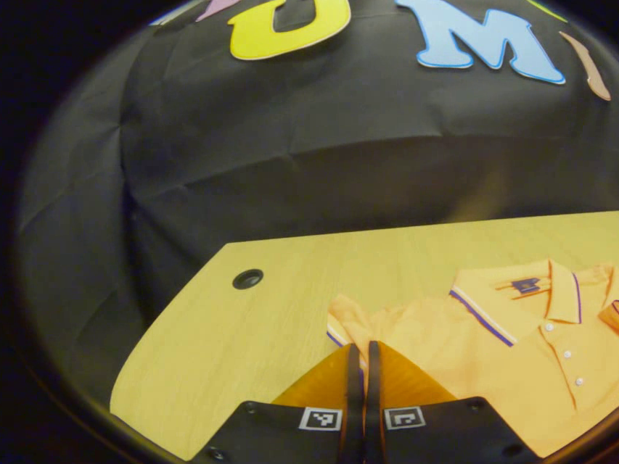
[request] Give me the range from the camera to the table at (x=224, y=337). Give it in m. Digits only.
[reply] 0.271
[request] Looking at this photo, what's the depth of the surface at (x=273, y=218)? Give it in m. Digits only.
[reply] 0.586
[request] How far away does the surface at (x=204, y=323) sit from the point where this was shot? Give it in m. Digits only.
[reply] 0.306
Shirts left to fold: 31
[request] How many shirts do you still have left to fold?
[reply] I have 31 shirts left to fold.
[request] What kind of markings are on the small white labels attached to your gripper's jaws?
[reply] They have black-and-white square patterns, like printed fiducial markers.
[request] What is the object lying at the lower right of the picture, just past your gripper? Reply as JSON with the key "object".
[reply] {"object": "polo shirt"}
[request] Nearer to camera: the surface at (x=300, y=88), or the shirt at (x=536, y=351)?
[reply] shirt at (x=536, y=351)
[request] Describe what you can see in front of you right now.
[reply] A polo shirt is spread out on a light wooden table, just beyond my gripper's two jaws. Behind the table hangs a dark, creased covering with colourful cut-out letters on it. The view is curved and dark at the edges, as through a wide-angle lens.
